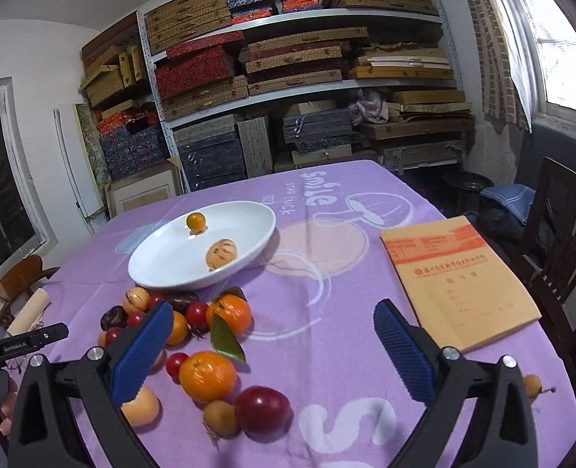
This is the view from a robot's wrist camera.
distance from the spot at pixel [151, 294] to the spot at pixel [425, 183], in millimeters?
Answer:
Approximately 1537 mm.
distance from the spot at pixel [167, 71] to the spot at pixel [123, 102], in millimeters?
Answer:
Approximately 698 mm.
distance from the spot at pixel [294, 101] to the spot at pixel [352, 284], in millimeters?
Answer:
Approximately 1380 mm.
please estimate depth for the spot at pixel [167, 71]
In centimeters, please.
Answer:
Somewhere near 101.7 cm.
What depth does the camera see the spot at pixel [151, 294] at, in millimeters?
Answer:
About 281 mm.
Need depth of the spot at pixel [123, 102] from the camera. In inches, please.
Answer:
Estimated at 53.6 in.
